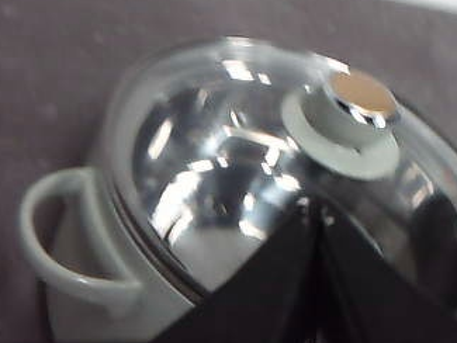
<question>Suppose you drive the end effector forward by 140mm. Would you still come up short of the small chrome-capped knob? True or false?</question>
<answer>true</answer>
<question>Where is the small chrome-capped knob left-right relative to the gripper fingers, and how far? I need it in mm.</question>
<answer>right 12</answer>
